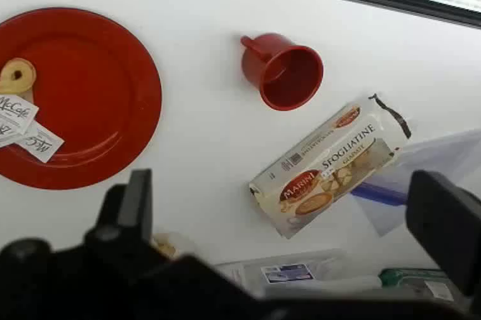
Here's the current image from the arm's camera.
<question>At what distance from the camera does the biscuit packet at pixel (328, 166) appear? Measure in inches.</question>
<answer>~29.5 inches</answer>
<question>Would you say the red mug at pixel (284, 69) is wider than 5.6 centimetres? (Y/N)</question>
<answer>Y</answer>
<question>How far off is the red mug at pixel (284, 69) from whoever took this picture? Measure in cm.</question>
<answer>~68.8 centimetres</answer>
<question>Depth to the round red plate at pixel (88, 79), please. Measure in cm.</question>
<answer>~61.2 centimetres</answer>
